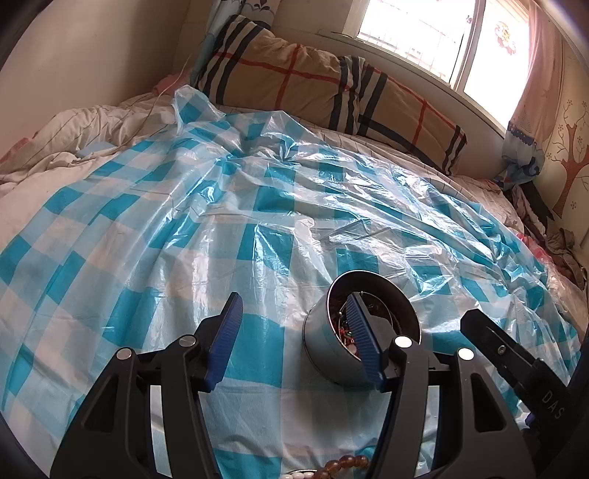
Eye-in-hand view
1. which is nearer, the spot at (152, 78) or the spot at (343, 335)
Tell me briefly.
The spot at (343, 335), I think.
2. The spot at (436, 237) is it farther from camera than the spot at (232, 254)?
yes
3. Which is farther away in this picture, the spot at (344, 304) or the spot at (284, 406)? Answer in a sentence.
The spot at (344, 304) is deeper.
